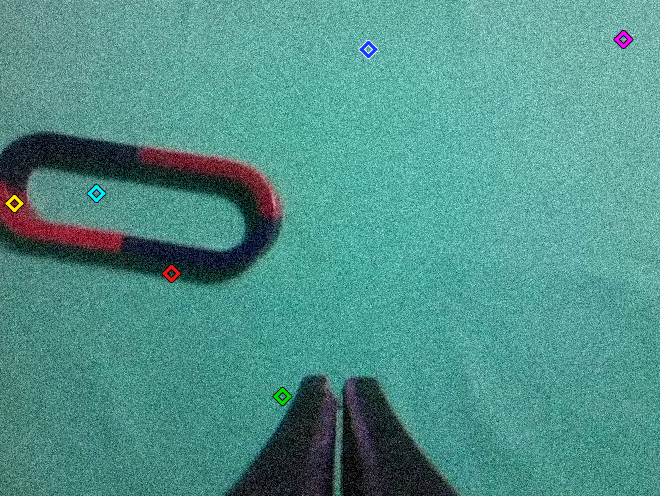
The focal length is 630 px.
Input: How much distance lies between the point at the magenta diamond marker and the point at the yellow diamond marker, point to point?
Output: ~38.2 cm
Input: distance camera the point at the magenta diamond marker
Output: ~37.8 cm
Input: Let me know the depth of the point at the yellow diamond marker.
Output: ~39.4 cm
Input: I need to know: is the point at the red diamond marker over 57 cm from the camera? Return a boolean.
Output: False
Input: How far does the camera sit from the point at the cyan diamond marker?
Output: ~40.0 cm
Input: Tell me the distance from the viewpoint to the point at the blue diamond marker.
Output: ~39.1 cm
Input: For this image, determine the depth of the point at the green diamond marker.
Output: ~38.6 cm
